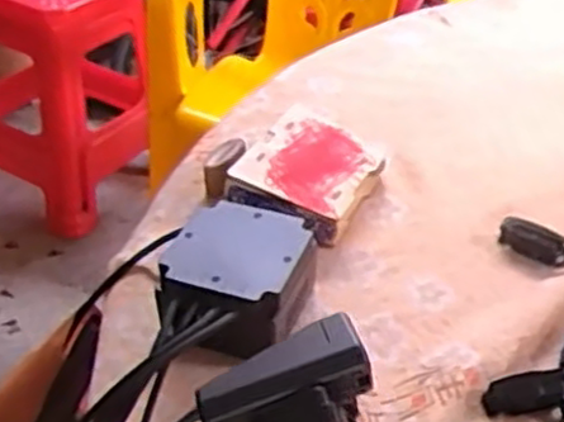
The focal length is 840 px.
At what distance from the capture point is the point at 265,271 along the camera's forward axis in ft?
1.554

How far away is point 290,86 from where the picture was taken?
0.758 metres

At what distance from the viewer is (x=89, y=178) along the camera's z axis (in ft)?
6.193

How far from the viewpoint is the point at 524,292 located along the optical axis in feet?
1.773

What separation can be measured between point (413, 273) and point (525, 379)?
0.115 meters

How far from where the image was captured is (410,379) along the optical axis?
47.9cm

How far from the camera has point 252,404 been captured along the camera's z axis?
330 millimetres

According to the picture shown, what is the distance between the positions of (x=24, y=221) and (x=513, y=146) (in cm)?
140.7

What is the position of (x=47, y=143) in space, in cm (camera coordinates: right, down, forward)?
(-49.4, -14.1, 176.0)

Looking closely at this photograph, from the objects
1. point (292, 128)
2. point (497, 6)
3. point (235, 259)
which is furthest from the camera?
point (497, 6)

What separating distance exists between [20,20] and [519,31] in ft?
3.734

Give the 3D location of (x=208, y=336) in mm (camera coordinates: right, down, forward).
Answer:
(-39, 67, 451)

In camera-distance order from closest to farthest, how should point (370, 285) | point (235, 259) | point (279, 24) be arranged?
point (235, 259) < point (370, 285) < point (279, 24)

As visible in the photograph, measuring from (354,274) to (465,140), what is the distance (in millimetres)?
200

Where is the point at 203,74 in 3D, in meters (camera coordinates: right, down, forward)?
(-0.145, -0.253, 1.544)

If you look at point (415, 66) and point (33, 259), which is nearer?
point (415, 66)

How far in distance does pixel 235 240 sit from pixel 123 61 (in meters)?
1.823

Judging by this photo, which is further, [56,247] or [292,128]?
[56,247]

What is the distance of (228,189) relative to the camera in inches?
22.42

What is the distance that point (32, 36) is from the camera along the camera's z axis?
1.690 meters

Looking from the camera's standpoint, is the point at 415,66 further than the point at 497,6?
No

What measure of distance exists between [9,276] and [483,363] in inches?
55.57

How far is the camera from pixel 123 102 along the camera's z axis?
6.773 ft
